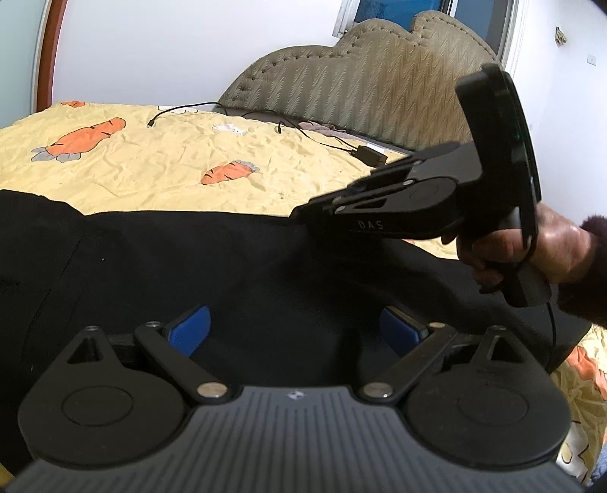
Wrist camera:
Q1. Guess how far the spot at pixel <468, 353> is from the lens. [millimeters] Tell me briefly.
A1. The spot at pixel <468, 353> is at a depth of 77 mm.

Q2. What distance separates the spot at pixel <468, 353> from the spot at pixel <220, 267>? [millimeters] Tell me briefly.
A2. Between the spot at pixel <468, 353> and the spot at pixel <220, 267>, the distance is 143 mm.

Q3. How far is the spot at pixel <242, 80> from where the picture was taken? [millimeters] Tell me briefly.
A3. The spot at pixel <242, 80> sits 909 mm from the camera.

